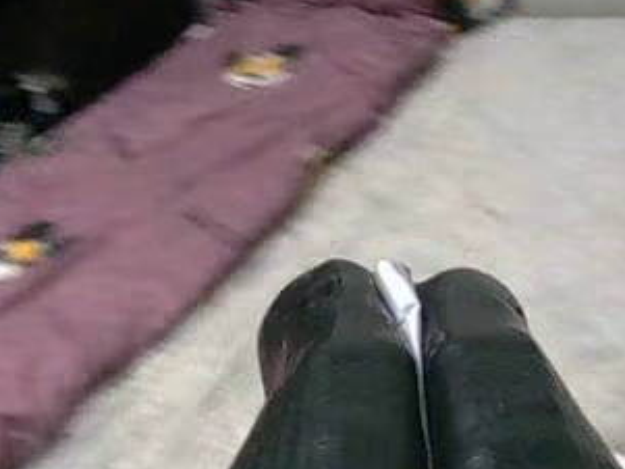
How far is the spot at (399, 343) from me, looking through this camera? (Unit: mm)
80 millimetres
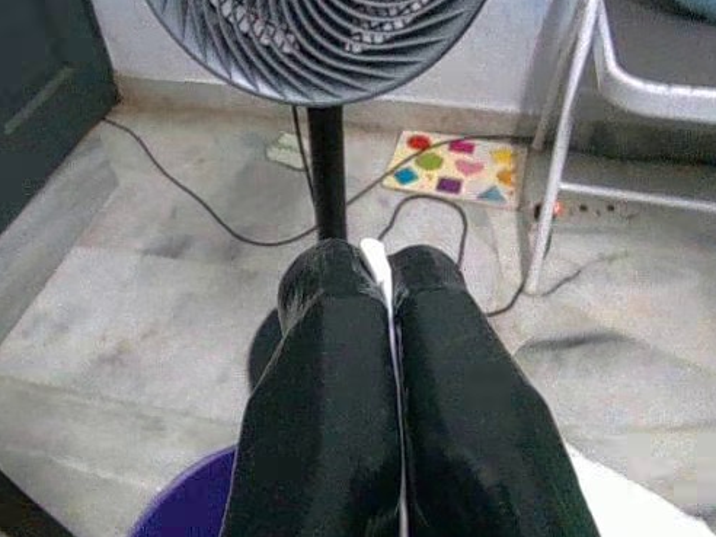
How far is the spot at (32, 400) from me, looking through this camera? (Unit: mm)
863 millimetres
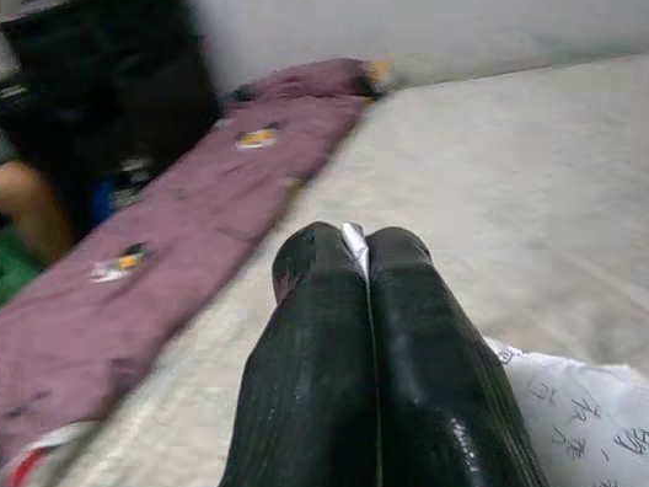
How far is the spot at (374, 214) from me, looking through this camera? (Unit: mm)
804 millimetres
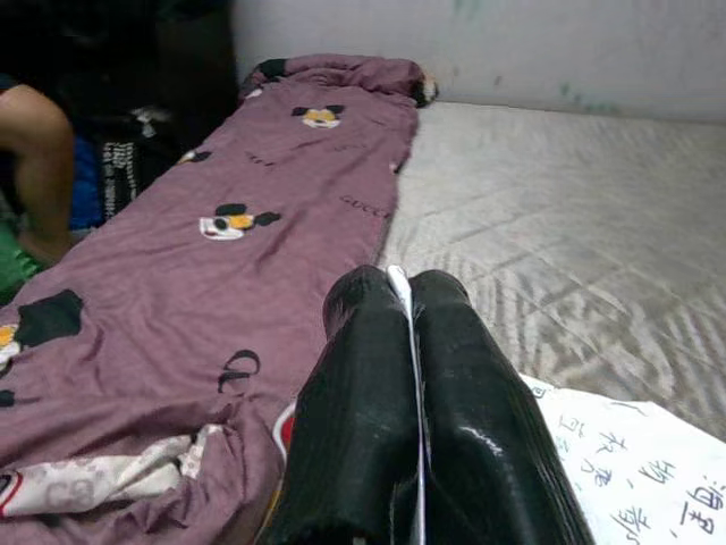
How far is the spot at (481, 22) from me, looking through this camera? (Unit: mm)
1194 millimetres
